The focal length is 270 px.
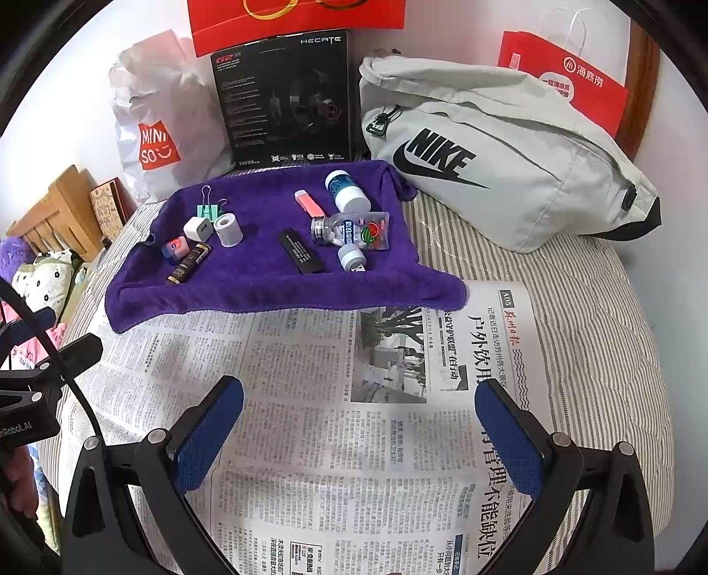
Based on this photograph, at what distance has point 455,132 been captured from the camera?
25.8 centimetres

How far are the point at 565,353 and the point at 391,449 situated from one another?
196 millimetres

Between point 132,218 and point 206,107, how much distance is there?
0.26 m

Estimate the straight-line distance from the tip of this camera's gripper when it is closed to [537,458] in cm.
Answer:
8.9

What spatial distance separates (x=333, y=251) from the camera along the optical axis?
11.22 inches

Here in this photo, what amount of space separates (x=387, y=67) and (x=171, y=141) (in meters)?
0.32

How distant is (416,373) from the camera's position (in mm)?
213

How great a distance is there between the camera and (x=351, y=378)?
0.21 meters

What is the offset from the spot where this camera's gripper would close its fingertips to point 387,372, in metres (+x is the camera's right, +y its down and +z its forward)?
(0.021, 0.021, 0.085)

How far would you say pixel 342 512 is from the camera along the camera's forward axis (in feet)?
0.48

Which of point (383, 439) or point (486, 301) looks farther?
point (486, 301)

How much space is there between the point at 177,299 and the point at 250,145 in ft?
0.98

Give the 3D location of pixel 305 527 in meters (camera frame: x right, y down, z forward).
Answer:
(-0.038, 0.159, 0.139)

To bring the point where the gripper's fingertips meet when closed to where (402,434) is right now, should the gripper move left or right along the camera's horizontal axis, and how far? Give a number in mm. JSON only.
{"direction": "right", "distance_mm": 31}

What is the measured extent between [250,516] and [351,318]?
19.0cm

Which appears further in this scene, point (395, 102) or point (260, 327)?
point (395, 102)

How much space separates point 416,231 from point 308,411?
23.0 cm

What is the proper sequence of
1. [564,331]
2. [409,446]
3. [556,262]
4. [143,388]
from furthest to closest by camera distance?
1. [556,262]
2. [564,331]
3. [143,388]
4. [409,446]

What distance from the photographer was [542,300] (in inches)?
9.93

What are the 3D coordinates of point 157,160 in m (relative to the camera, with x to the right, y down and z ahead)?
(-0.323, -0.224, 0.301)

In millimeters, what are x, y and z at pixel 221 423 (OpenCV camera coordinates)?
(-51, 45, 83)

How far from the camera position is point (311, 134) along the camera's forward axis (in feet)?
1.19

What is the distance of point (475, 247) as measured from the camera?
11.71 inches

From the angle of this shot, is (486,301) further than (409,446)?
Yes

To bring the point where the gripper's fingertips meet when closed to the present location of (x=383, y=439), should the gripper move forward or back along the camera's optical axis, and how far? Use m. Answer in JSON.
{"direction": "forward", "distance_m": 0.053}

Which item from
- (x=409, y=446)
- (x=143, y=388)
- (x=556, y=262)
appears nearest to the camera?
(x=409, y=446)

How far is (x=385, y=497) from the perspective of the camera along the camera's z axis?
15.1cm
